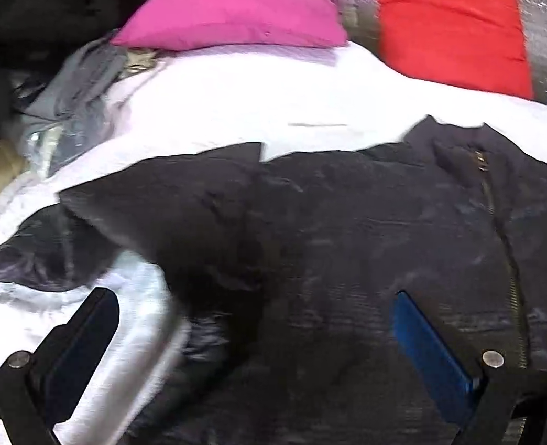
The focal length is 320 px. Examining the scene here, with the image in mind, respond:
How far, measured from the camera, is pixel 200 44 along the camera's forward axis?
473 millimetres

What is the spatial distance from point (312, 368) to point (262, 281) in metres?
0.073

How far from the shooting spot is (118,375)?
190 millimetres

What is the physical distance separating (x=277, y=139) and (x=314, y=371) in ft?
1.038

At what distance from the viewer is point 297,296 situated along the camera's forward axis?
22.7 cm

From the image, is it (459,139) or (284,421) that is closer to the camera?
(284,421)

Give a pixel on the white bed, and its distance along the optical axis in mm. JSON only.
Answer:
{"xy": [255, 99], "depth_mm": 474}

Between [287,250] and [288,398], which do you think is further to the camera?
[287,250]

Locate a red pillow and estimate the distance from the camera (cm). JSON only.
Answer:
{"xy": [449, 31], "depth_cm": 55.3}

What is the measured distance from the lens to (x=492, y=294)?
200 millimetres

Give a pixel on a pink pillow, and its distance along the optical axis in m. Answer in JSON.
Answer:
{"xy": [234, 13], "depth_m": 0.414}

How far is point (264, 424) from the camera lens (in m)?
0.159

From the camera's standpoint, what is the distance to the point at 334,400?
6.63 inches

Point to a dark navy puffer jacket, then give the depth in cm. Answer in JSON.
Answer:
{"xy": [360, 257], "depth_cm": 24.8}

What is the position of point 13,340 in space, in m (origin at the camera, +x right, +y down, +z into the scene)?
(-0.241, 0.119, 0.214)

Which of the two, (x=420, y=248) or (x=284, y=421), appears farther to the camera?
(x=420, y=248)

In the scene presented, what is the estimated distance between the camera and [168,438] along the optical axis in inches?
5.80

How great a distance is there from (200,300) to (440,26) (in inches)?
29.48

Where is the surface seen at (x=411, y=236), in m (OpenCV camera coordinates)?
(0.117, 0.014, 0.254)

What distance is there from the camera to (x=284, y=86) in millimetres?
465

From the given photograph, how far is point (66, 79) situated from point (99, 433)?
0.513 m
